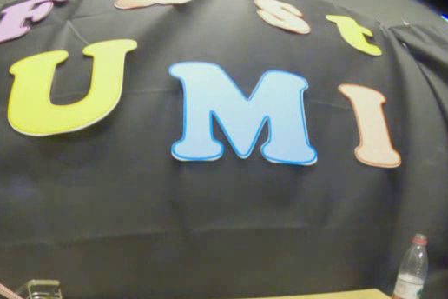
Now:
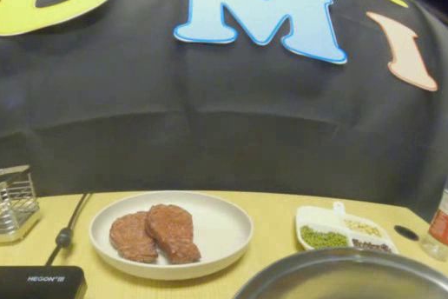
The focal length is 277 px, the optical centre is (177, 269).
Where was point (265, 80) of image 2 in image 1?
[246, 200]
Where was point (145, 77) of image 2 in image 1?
[149, 203]
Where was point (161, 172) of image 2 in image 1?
[163, 284]
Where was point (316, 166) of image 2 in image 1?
[291, 269]
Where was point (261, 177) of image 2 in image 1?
[245, 284]
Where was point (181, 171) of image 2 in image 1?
[180, 283]
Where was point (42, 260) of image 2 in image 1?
out of view
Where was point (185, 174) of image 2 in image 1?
[183, 285]
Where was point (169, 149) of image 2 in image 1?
[169, 266]
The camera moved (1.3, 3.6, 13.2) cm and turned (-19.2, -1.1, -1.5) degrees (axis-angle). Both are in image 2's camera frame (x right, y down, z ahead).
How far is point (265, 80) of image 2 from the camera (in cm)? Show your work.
Match in image 1: (246, 200)
Lens distortion: too large to triangulate
Depth by eye ≈ 39.4 cm
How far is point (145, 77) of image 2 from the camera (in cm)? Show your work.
Match in image 1: (149, 203)
Lens distortion: too large to triangulate
Depth by eye ≈ 39.5 cm
